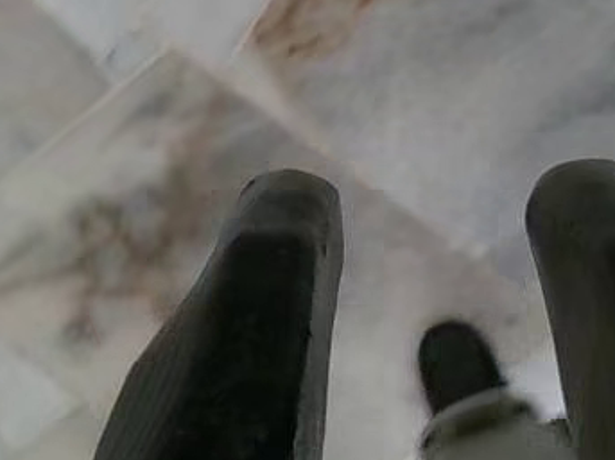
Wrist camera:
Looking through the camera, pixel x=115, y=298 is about 690 mm away.
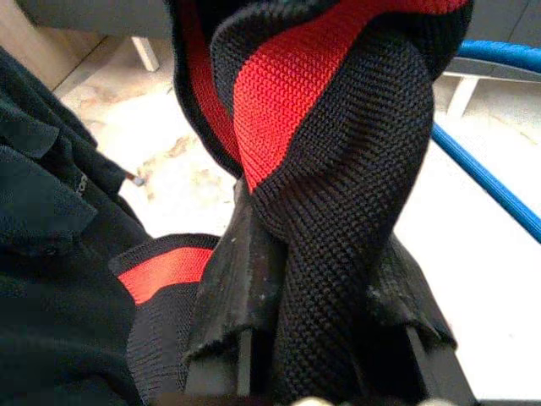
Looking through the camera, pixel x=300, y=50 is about 56 mm away.
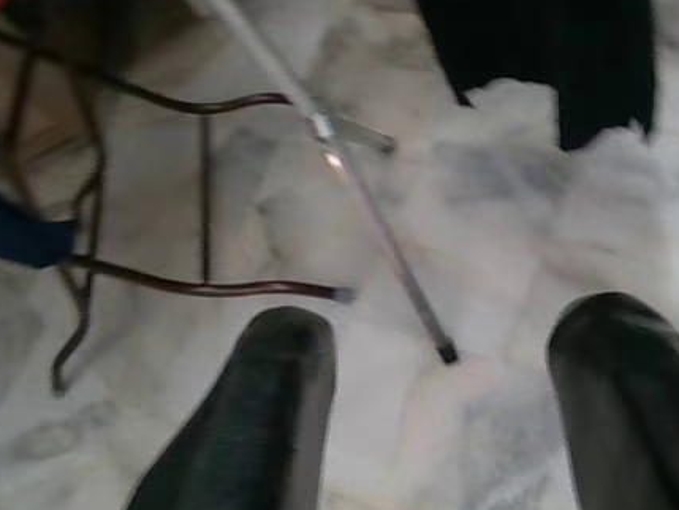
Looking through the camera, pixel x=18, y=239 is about 500 mm away.
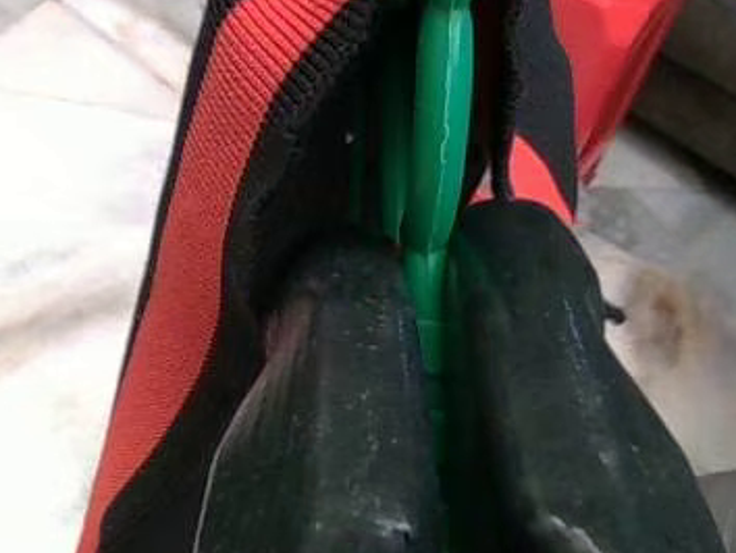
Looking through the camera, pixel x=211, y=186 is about 99 mm away.
